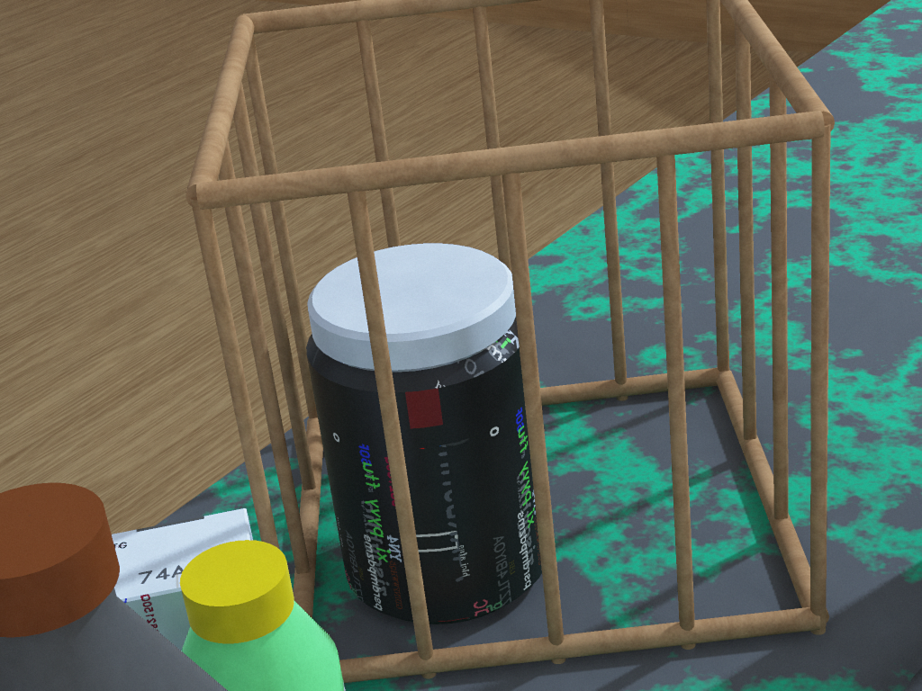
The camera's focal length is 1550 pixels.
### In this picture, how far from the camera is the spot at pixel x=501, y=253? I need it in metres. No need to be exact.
roughly 0.67 m

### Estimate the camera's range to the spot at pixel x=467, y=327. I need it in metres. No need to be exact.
roughly 0.52 m

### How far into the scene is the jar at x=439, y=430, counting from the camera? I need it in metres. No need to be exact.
roughly 0.53 m

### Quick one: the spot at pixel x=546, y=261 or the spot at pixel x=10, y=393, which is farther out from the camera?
the spot at pixel x=10, y=393

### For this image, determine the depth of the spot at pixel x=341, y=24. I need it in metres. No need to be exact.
roughly 4.38 m

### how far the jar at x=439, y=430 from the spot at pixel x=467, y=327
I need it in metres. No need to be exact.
roughly 0.04 m

